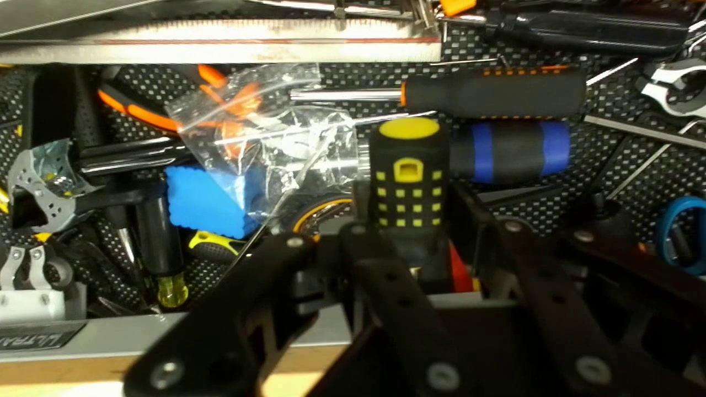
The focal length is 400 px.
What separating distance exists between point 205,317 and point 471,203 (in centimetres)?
10.1

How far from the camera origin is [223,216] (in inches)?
11.13

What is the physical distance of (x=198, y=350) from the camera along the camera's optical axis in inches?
3.29

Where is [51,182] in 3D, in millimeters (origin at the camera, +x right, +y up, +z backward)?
(-224, 9, -296)

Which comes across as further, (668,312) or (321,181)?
(321,181)

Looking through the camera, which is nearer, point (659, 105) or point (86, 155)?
point (659, 105)

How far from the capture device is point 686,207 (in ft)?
0.829

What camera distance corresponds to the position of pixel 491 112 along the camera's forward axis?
237 mm

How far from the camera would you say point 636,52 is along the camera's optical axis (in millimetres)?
218

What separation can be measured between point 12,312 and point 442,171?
15.52 inches

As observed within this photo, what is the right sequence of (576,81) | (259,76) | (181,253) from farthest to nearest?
(181,253)
(259,76)
(576,81)

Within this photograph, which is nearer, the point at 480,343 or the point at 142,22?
the point at 480,343

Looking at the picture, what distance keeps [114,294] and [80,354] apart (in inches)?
4.78

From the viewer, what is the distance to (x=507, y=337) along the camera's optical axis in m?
0.088

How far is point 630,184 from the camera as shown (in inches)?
10.67

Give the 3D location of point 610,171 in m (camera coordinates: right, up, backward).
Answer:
(0.171, 0.015, -0.271)

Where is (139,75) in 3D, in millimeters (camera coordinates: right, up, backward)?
(-151, 82, -280)

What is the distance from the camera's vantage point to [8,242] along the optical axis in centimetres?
36.6

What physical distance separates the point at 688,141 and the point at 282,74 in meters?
0.257

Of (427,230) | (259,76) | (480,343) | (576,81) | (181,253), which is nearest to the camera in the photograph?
(480,343)

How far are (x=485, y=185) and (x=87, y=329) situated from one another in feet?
1.008

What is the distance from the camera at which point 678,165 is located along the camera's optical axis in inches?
10.33

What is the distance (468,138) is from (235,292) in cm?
18.3
